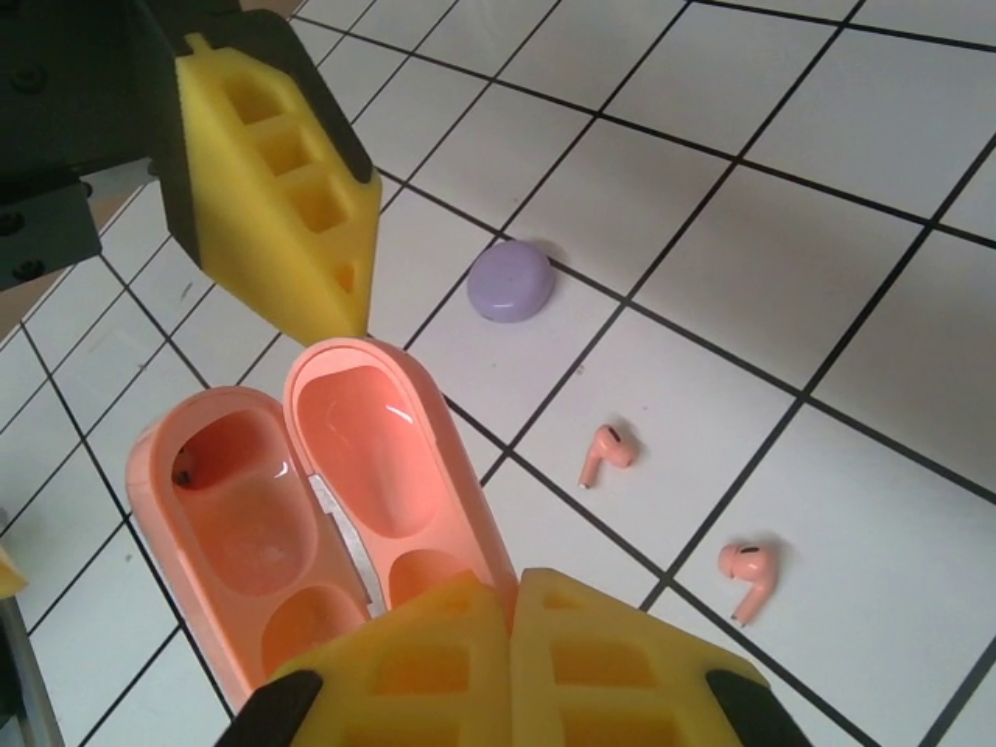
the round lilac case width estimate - 50 millimetres.
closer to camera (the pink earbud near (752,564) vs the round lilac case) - The pink earbud.
